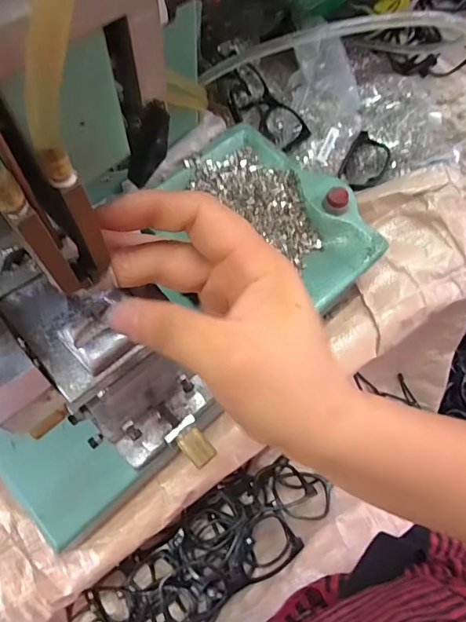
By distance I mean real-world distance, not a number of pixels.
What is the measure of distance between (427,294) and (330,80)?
10.64 inches

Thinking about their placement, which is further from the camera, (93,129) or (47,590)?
(47,590)

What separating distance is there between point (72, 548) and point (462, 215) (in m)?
0.482

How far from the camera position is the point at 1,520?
0.346 meters

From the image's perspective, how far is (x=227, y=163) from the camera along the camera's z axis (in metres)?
0.426

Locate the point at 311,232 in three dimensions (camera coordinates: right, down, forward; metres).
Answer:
(0.072, -0.071, 0.404)

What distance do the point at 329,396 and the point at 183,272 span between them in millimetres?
84

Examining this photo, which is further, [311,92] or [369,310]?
[311,92]

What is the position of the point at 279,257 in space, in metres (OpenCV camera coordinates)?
(0.020, -0.023, 0.191)

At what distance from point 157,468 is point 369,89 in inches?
19.52

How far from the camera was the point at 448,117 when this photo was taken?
0.599m

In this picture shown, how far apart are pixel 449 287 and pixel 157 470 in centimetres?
33.8

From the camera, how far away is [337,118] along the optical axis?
50.1 cm

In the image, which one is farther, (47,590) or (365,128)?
(365,128)

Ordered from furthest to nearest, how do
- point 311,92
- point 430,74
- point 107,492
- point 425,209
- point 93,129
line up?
point 430,74 > point 311,92 > point 425,209 > point 107,492 > point 93,129

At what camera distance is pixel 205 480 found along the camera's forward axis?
37.3 centimetres

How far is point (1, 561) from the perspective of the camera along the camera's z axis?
13.11 inches

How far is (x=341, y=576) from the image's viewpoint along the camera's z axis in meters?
0.376

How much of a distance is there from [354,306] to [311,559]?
0.788 ft

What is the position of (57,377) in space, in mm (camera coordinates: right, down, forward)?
(-89, 34, 225)

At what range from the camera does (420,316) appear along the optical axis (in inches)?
17.47

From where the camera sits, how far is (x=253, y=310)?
0.184 metres

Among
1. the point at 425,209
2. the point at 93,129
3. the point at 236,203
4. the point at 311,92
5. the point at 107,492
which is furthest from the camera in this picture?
the point at 311,92
